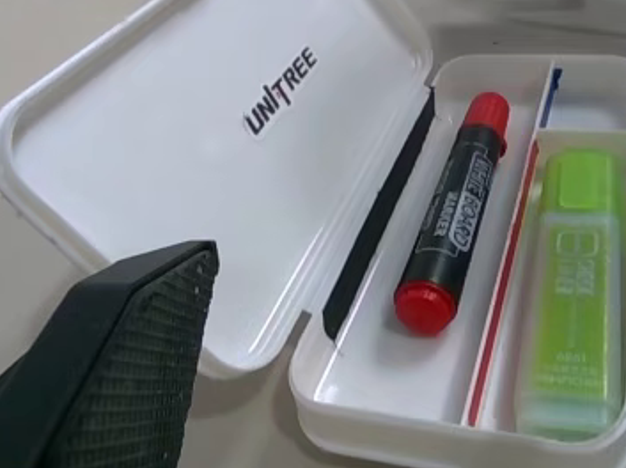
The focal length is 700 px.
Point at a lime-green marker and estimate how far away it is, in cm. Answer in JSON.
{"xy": [571, 387], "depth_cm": 17.3}
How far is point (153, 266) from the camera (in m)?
0.087
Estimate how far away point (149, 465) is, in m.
0.076
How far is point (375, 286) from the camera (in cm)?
22.8
